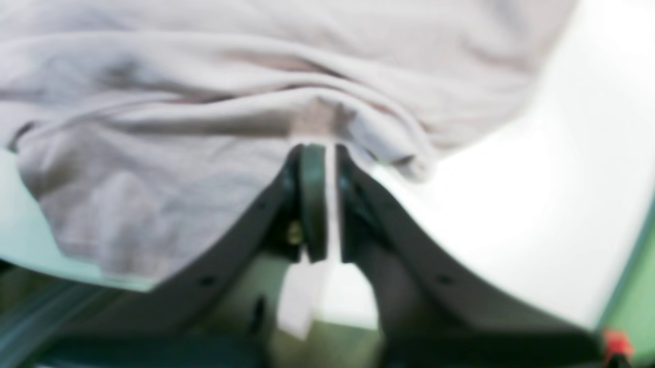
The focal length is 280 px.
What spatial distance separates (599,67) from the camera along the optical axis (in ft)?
0.449

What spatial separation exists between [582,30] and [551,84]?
2.7 centimetres

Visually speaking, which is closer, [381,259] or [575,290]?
[381,259]

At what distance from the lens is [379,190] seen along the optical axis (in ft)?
0.299

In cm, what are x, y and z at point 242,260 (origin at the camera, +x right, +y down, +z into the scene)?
(-2.0, 1.7, 6.4)

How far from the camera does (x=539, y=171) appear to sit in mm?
152

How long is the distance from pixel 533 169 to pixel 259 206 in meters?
0.150

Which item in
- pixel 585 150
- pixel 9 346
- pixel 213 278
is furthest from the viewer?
pixel 9 346

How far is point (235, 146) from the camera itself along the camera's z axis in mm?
147

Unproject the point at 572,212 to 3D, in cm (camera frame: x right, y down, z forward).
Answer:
(13.8, 1.6, 15.7)

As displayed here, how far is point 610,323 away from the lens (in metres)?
0.173

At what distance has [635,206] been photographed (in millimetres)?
155

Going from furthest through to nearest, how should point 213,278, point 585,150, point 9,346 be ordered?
point 9,346, point 585,150, point 213,278

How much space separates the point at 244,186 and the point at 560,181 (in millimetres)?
172

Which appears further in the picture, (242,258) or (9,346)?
(9,346)

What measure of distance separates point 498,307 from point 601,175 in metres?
0.157

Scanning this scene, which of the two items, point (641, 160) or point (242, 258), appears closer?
point (242, 258)

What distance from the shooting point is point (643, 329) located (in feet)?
0.568

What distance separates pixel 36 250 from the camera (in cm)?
18.2

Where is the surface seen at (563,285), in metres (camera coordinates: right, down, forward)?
(0.143, 0.062, 0.169)

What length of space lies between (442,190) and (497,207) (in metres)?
0.033

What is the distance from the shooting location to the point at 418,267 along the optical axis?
62mm

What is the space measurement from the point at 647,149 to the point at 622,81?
4.1 cm
